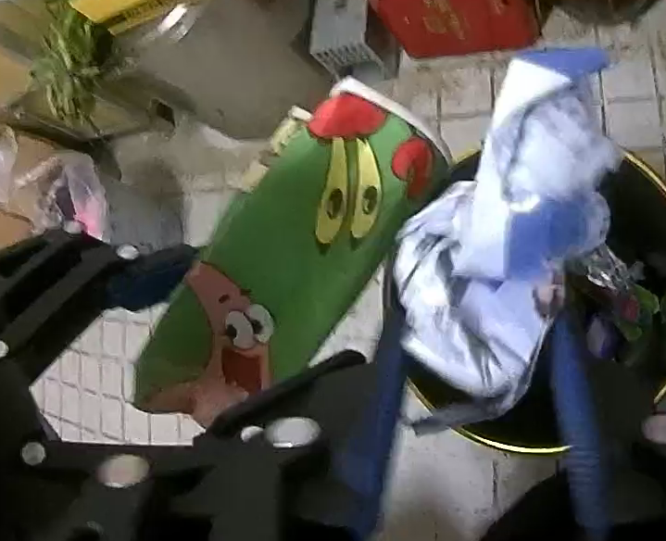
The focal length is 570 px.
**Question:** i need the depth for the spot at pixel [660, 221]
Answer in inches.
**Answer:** ~15 in.

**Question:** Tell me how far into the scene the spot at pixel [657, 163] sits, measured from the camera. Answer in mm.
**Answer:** ~794 mm.

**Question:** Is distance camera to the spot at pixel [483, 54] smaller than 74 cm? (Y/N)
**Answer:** N.

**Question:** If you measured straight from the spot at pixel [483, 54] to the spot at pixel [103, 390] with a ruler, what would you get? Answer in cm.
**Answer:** ~121 cm.

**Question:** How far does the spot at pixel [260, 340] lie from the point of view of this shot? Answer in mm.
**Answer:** ~186 mm.

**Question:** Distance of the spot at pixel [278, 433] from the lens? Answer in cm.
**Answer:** ~9 cm.

